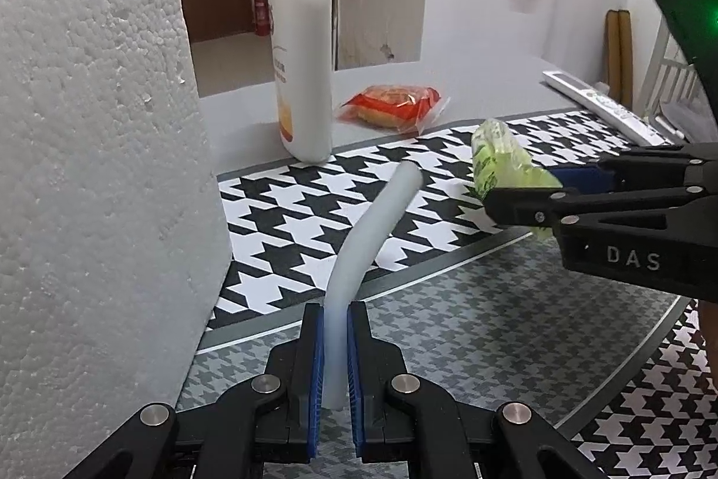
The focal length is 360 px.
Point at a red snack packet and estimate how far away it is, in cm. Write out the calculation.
Position in the image: (393, 107)
Opposite edges: (341, 107), (433, 110)
Span in pixels = √((433 − 341)² + (110 − 107)²) = 92 px
Real span ≈ 8.0 cm
Depth = focal length × real span / span in pixels = 360 × 8.0 / 92 = 31.3 cm
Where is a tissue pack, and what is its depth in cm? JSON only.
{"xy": [498, 157], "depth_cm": 18.4}
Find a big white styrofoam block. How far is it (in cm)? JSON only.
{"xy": [24, 187], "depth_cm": 5.8}
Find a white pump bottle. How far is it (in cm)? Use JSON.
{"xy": [300, 57], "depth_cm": 20.7}
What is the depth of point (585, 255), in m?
0.10
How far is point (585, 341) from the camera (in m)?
0.15
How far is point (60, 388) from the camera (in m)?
0.07
